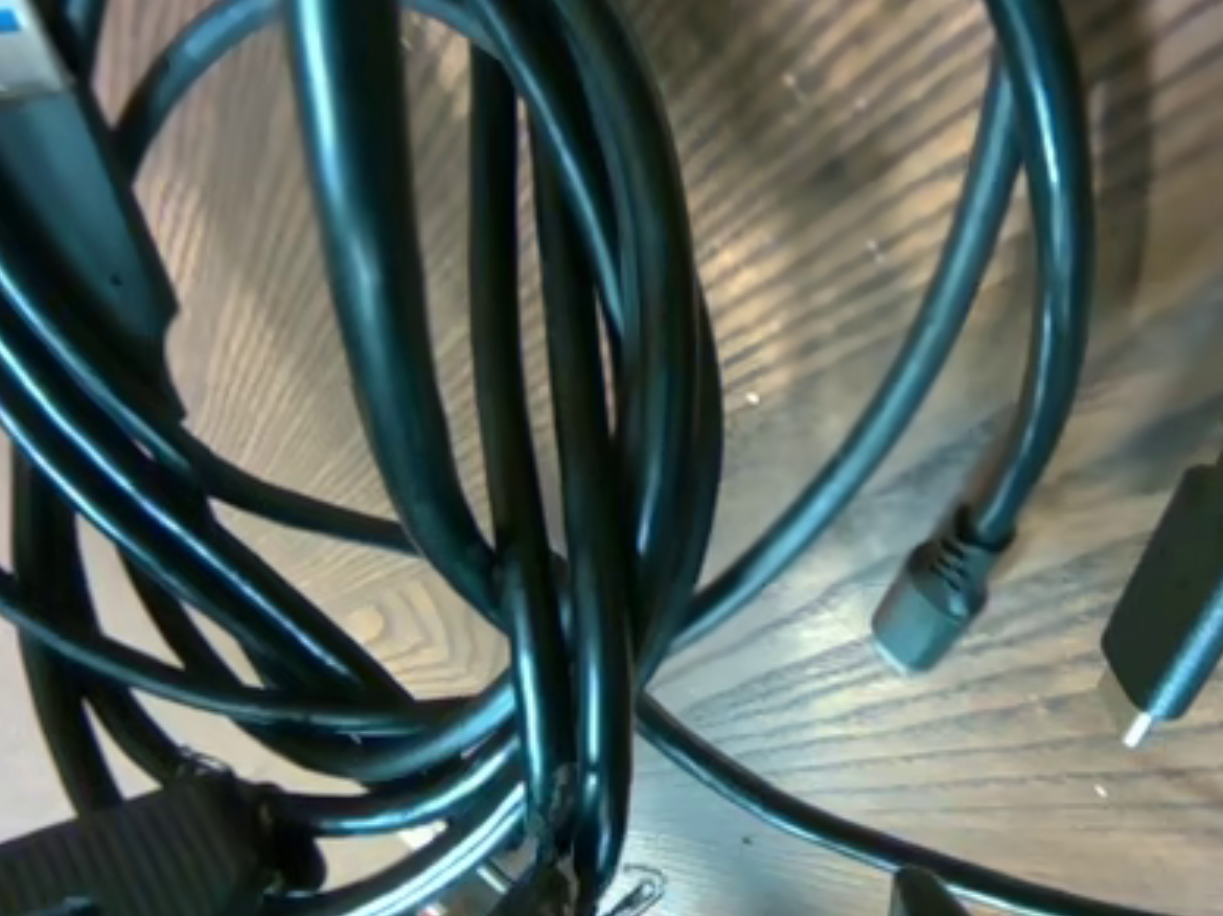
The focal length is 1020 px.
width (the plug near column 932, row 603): 11 millimeters
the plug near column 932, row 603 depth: 138 millimeters
